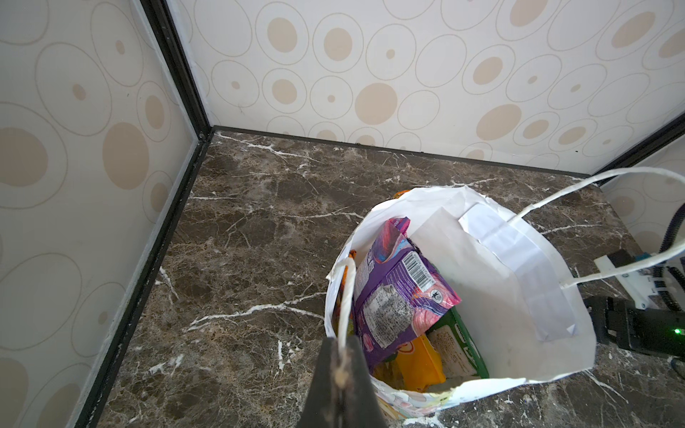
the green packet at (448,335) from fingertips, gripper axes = right by 14.3 cm / down by 18.3 cm / forward by 14.8 cm
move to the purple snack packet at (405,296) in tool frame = right by 6.6 cm / down by 8.3 cm / forward by 11.1 cm
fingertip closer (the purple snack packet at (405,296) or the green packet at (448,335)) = purple snack packet
